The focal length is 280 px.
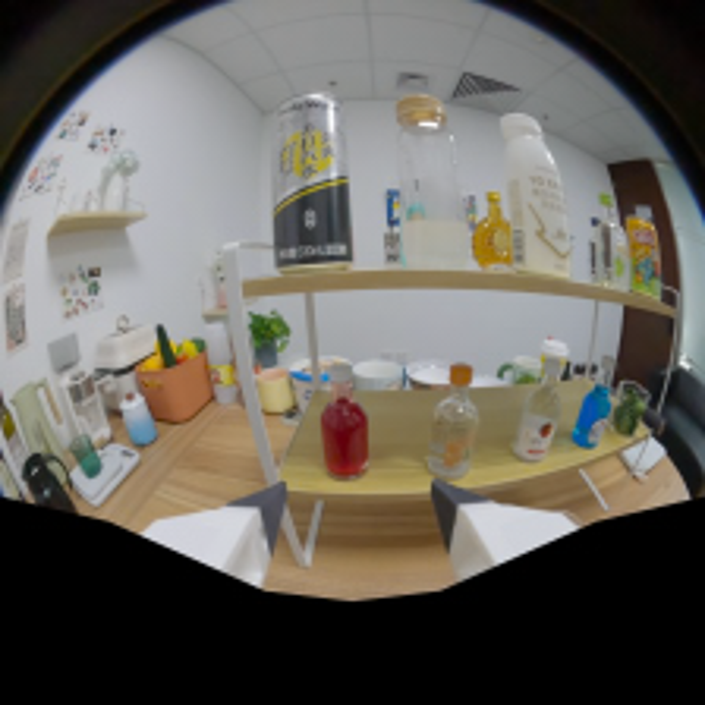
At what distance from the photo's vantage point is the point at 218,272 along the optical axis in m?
1.277

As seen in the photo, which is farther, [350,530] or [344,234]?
[350,530]

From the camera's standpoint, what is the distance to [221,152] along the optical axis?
1.160 m

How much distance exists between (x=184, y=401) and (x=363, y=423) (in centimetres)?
55.8

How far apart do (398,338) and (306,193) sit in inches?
76.15

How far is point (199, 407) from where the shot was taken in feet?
2.101

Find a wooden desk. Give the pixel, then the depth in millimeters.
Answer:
(206, 457), 469 millimeters

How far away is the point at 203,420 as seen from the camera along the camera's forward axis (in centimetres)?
60.9

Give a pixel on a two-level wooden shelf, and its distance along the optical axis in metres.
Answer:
[457,284], 0.148 metres

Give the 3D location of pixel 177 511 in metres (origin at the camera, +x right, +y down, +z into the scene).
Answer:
(-0.285, 0.257, 0.323)

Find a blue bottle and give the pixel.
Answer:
[593, 413]

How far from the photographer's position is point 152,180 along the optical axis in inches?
28.04

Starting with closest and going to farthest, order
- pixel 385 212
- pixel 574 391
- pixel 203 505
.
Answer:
1. pixel 574 391
2. pixel 203 505
3. pixel 385 212

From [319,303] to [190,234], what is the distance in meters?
1.104

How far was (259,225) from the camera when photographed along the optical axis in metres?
1.853

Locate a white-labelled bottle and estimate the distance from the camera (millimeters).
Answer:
(539, 423), 194 millimeters

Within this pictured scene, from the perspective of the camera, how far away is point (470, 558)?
6.7 cm

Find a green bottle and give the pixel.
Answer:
(631, 407)

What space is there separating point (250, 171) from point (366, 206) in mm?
913

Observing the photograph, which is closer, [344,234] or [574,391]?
[344,234]

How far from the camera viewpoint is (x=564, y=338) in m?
1.909

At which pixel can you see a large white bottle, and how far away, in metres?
(536,193), 0.138 metres

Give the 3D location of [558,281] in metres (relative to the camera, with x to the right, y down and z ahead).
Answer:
(0.137, -0.048, 0.139)
